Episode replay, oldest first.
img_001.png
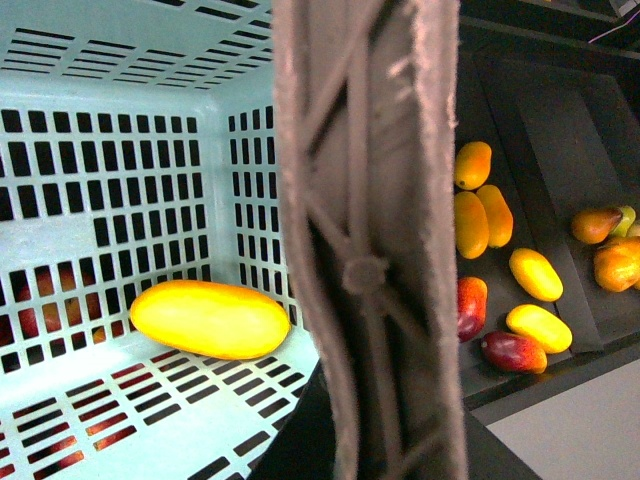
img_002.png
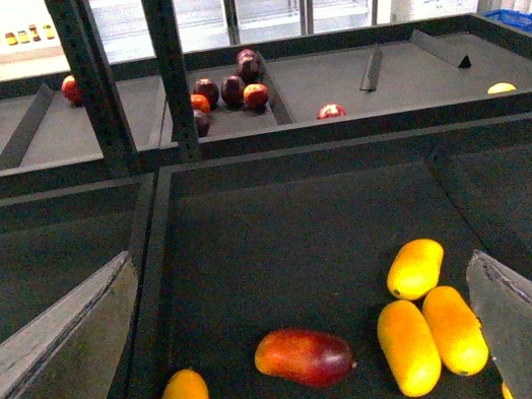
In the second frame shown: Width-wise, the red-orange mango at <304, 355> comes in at 6 centimeters.
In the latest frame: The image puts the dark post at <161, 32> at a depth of 73 centimeters.
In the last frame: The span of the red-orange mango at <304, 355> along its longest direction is 12 centimeters.
